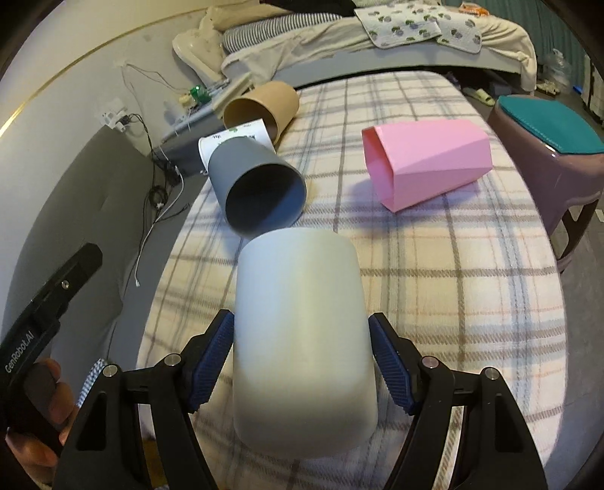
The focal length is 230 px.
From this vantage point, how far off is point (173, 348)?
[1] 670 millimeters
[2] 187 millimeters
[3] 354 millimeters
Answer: 2
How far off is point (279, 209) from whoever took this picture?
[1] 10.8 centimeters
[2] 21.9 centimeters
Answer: 2
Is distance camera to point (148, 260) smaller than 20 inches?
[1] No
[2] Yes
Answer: 1
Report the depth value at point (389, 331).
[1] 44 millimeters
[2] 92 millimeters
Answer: 2
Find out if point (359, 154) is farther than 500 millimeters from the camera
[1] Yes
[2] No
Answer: 2
